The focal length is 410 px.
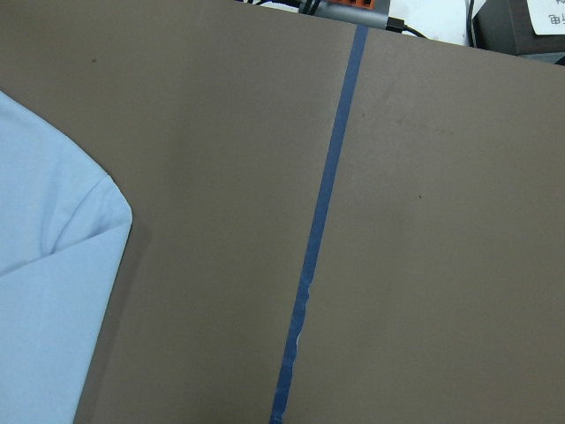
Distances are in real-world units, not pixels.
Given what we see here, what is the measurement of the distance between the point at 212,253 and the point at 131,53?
185mm

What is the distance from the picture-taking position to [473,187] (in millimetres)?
332

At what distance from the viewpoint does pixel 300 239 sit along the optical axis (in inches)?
12.89

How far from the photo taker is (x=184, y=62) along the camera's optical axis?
34.8cm

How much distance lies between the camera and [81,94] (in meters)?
0.345

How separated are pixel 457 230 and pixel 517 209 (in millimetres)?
52

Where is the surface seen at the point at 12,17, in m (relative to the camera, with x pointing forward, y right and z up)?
(0.354, -0.237, 0.169)

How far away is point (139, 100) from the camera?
344 mm

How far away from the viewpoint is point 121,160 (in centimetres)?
33.8

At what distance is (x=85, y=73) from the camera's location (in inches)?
13.66

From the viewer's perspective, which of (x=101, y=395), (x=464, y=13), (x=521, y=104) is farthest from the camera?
(x=464, y=13)

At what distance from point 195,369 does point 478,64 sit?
1.118 feet

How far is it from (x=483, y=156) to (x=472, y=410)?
0.653 ft

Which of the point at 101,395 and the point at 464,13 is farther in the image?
the point at 464,13

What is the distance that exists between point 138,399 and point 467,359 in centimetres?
25.5

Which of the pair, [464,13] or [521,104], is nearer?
[521,104]

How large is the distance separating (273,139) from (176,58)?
0.109m

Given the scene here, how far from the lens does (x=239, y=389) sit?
1.024ft

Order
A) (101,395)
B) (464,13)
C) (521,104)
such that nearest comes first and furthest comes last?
(101,395) < (521,104) < (464,13)

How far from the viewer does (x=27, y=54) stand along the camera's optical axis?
0.349 metres

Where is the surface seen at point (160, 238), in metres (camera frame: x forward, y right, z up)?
(0.329, -0.099, -0.023)

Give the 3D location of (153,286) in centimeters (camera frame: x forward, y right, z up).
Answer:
(32.4, -10.4, -6.0)
